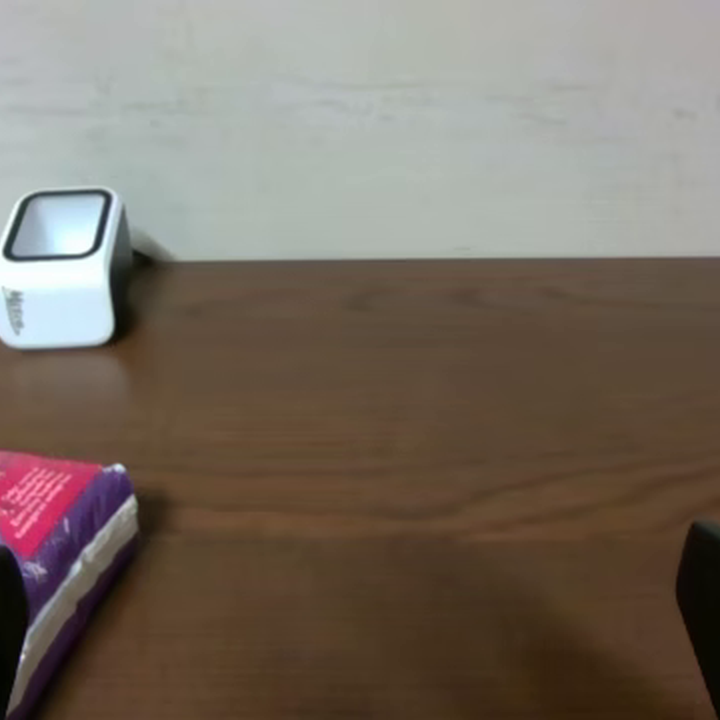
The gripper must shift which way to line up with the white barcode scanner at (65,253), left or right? Left.
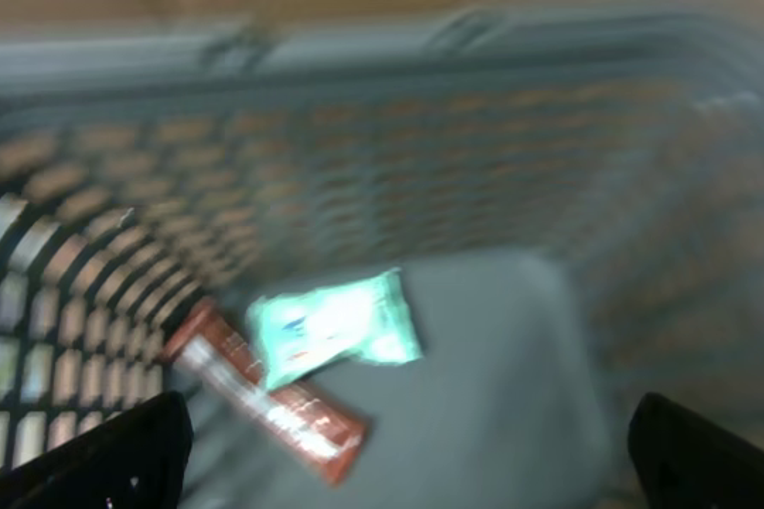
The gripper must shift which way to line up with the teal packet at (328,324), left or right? Left.
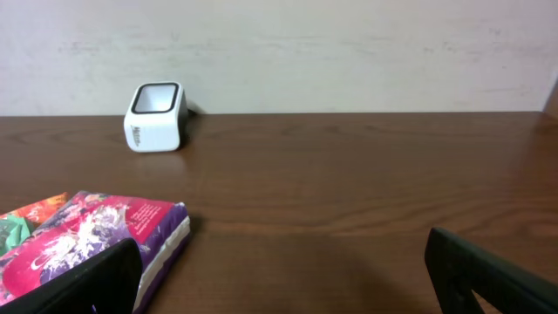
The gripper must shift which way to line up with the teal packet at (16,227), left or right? Left.
